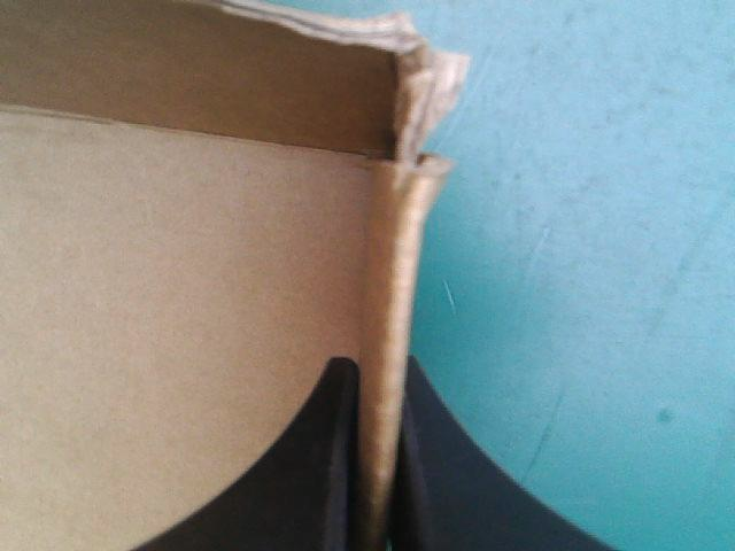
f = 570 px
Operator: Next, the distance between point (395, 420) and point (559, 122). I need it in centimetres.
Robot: Approximately 11.6 cm.
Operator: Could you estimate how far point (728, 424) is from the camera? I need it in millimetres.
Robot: Approximately 177 mm.
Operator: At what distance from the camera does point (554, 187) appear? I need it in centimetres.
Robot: Approximately 17.4 cm.
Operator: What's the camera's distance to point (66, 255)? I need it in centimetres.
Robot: Approximately 18.3 cm.
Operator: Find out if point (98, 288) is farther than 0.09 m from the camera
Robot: Yes.
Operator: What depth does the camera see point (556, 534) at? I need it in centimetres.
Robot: Approximately 6.3 cm.
